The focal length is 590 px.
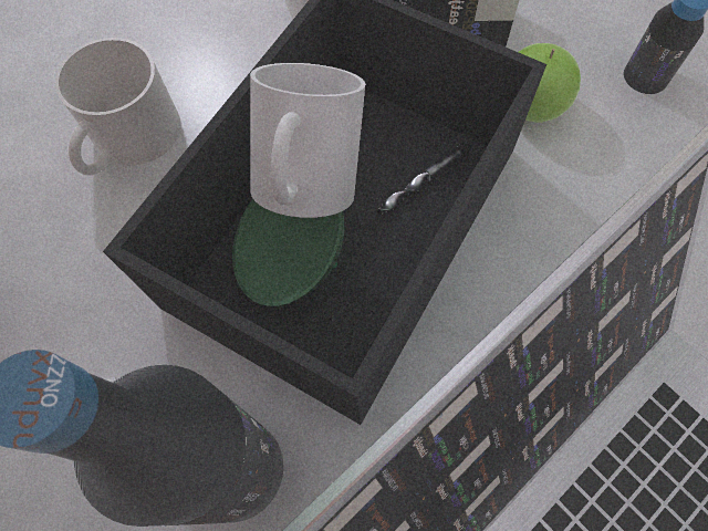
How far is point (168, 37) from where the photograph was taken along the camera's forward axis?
0.637 metres

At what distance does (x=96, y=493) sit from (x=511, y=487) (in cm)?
27.6

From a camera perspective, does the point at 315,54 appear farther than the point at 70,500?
Yes

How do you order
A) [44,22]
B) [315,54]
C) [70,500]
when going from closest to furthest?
1. [70,500]
2. [315,54]
3. [44,22]

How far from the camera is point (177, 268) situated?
48.9 centimetres

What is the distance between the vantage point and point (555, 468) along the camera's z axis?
0.442 m

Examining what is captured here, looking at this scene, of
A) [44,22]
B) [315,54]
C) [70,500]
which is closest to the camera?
[70,500]

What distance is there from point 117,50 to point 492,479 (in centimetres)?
48.6

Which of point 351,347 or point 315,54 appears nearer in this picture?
point 351,347

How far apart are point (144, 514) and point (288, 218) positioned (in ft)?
0.982

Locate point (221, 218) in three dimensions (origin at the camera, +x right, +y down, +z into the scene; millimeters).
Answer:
(-116, -41, 517)

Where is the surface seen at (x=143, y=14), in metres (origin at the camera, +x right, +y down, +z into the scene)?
(-0.231, -0.275, 0.650)

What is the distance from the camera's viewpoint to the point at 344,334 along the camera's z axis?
1.632 feet

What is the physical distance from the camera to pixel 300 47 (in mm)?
498

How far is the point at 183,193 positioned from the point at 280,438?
0.206 metres

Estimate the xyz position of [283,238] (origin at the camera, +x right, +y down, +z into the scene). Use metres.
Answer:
(-0.062, -0.024, 0.518)

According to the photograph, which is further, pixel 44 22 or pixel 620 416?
pixel 44 22

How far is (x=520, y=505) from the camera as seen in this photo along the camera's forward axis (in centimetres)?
43.2

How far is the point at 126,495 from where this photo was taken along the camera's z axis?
0.252 metres

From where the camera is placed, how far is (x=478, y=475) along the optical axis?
353 mm

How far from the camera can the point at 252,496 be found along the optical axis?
14.74 inches

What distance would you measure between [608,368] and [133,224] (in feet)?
1.159

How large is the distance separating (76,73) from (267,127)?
261mm
